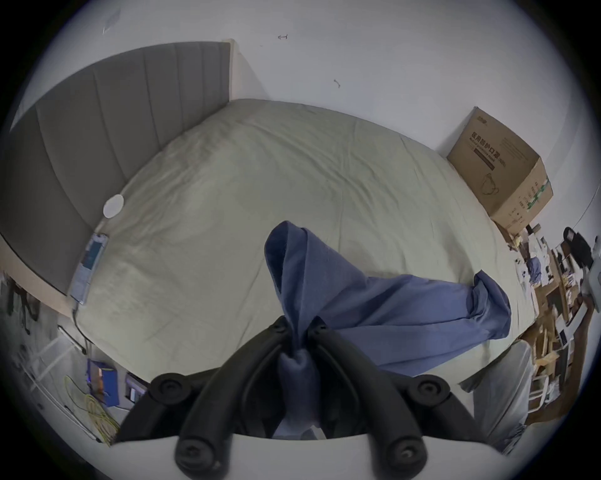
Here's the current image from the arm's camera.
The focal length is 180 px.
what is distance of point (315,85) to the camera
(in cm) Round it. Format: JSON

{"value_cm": 72}

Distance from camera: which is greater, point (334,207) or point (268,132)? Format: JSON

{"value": "point (268,132)"}

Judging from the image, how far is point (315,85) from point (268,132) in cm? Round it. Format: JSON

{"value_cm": 57}

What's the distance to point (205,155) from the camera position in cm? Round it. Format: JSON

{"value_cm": 39}

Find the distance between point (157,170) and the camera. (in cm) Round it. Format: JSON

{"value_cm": 34}

